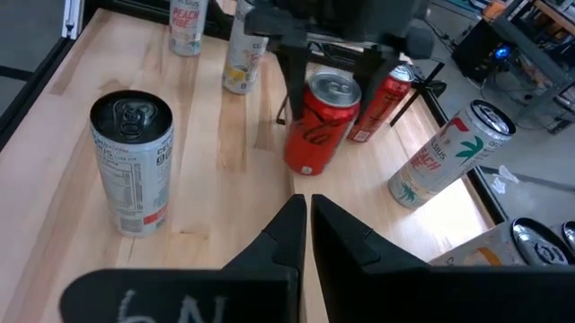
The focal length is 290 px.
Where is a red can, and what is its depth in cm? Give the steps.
Location: (318, 131)
Endpoints: (300, 172), (342, 76)
Apparent span = √((342 − 300)² + (172 − 76)²) = 105 px
Physical span ≈ 11.6 cm
Depth = focal length × physical span ÷ apparent span = 290 × 11.6 ÷ 105 = 32.0 cm
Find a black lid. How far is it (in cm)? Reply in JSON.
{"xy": [130, 113], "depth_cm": 21.4}
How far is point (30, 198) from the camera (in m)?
0.297
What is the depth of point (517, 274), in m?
0.035
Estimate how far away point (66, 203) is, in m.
0.306
